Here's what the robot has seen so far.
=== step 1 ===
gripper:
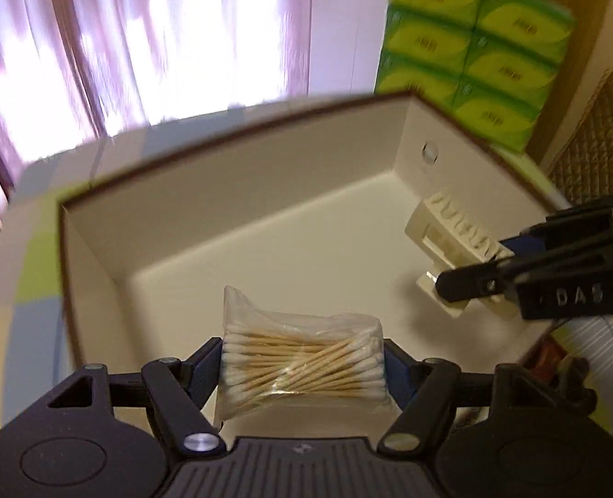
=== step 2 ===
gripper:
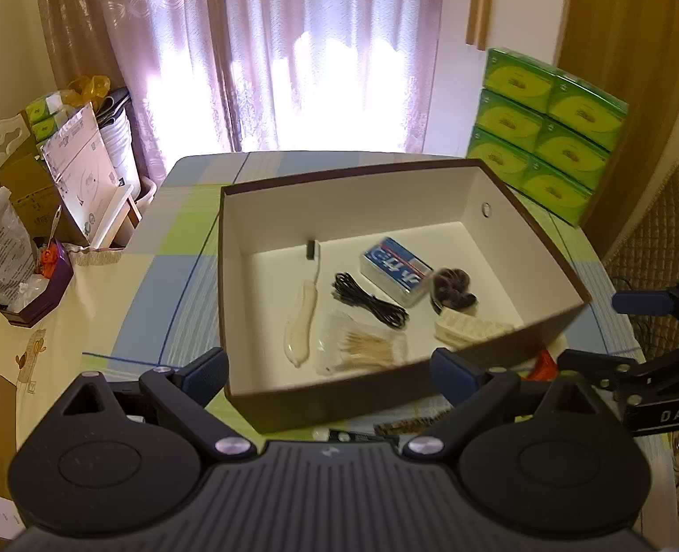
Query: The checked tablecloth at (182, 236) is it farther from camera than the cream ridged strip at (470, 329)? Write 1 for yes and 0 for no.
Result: 1
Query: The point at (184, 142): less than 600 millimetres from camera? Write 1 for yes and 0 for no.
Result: 0
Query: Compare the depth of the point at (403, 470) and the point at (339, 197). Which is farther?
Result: The point at (339, 197)
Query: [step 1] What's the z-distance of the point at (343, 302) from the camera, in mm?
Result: Roughly 291 millimetres
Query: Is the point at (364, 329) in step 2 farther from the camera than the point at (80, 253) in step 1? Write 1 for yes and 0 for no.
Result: 1
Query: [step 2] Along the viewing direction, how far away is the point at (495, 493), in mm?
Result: Roughly 44 millimetres
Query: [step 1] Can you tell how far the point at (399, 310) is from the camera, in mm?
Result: Roughly 286 millimetres
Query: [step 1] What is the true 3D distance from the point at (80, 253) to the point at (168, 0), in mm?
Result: Roughly 1216 millimetres
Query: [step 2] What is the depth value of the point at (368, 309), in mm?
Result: Roughly 381 millimetres
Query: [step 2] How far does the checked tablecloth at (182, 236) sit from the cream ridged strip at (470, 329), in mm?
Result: Roughly 409 millimetres
